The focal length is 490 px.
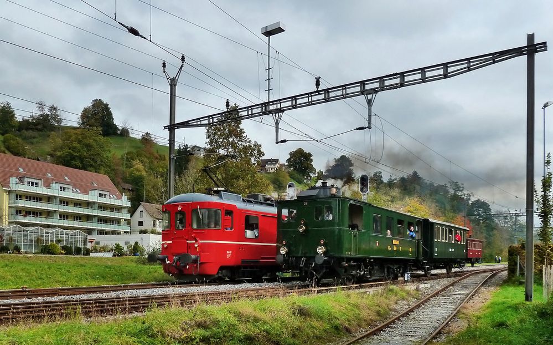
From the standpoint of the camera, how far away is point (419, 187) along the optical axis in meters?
71.1

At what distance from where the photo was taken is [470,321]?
40.4ft

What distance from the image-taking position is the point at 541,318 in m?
11.1

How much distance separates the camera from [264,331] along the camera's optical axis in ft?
30.5

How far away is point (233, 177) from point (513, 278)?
672 inches

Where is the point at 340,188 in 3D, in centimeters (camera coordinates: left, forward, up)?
(-263, 2041, -67)

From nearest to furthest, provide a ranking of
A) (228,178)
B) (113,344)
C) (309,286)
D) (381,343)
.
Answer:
(113,344), (381,343), (309,286), (228,178)

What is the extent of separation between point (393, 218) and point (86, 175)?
5979 cm

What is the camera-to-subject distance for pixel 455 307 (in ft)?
48.3

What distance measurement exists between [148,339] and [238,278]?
13.0 metres

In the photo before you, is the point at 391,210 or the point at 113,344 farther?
the point at 391,210

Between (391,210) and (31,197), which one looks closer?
(391,210)

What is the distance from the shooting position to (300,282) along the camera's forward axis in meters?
20.1

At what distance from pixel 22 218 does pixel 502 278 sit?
5233 centimetres

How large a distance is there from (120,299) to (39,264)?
18.6 meters

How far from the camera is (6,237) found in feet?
147

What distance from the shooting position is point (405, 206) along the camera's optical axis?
56.5 meters

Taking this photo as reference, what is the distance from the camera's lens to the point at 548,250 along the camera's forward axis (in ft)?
65.8

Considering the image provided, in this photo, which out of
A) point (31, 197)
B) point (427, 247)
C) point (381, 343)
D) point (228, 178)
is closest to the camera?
point (381, 343)

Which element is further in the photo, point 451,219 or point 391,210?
point 451,219

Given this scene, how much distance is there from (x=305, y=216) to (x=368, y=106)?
4.76 m

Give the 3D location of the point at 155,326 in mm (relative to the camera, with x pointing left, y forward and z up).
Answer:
(1973, 8039, -2510)

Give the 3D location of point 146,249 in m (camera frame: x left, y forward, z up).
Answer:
(12.86, 49.03, -7.61)
